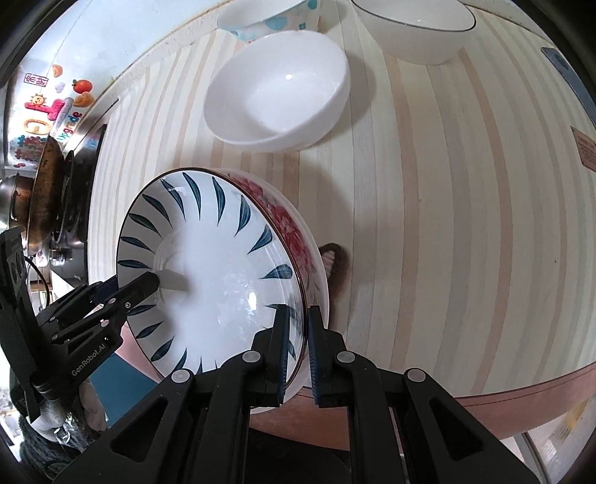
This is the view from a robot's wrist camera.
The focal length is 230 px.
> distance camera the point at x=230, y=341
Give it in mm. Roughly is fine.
157 mm
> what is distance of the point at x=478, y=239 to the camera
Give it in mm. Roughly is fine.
132 mm
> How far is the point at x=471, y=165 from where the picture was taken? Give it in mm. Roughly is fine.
131 mm
